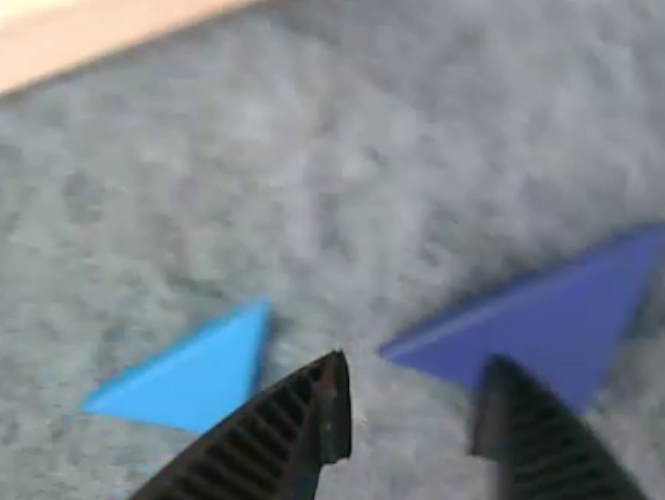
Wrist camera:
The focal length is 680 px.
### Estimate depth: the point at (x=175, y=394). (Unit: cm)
15.0 centimeters

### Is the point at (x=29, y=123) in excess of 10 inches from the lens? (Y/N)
N

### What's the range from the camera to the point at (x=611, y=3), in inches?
5.2 inches

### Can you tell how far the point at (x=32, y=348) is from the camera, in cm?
15.7 centimeters

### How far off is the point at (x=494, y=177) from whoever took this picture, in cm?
14.2 centimeters

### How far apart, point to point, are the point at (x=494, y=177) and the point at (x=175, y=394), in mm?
82 millimeters

